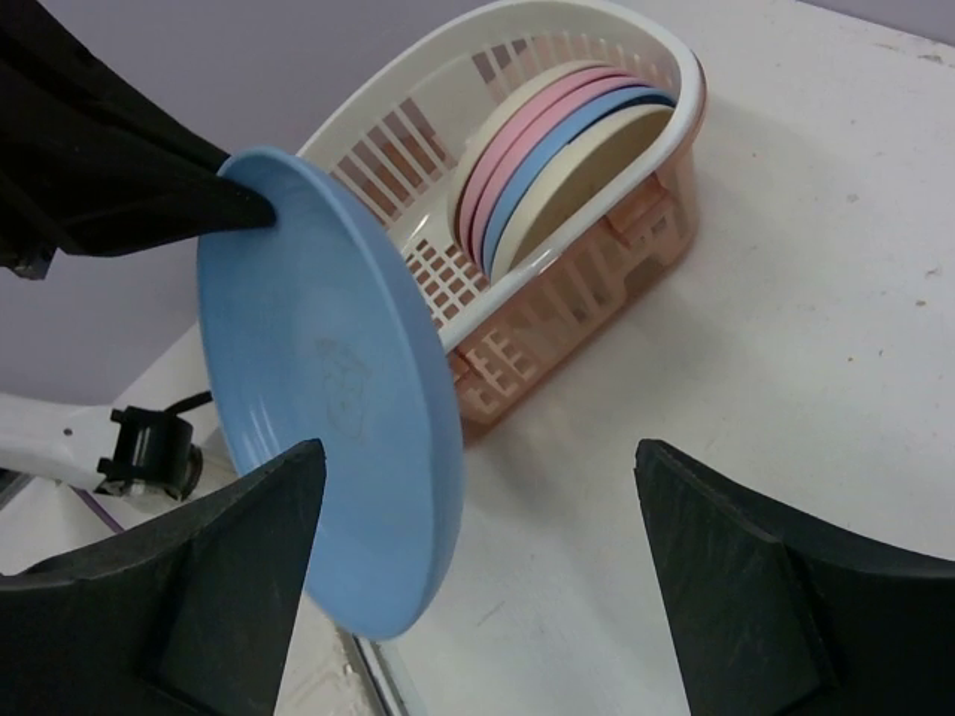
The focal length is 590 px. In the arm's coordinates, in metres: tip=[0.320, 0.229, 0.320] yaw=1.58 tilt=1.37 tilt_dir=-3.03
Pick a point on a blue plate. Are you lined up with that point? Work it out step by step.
Blue plate: pixel (320, 336)
Where the gripper would land if lowered straight down: (688, 599)
Offset right in the image ≈ -0.099 m
Offset up in the image ≈ 0.086 m
Image right, in the arm's axes = (cos(yaw), sin(yaw)) = (cos(1.58), sin(1.58)) = (-0.009, 1.000)
Image up, in the arm's axes = (-sin(yaw), cos(yaw)) = (-1.000, -0.009)
Move = offset right × image right + offset up × image up = -0.099 × (-0.009, 1.000) + 0.086 × (-1.000, -0.009) = (-0.085, -0.100) m
Goal = tip + move = (0.320, 0.229) + (-0.085, -0.100) = (0.235, 0.129) m
Length of the move = √((-0.085)² + (-0.100)²) = 0.131 m
Lined up (within 0.02 m)? 0.131 ≥ 0.02, so no
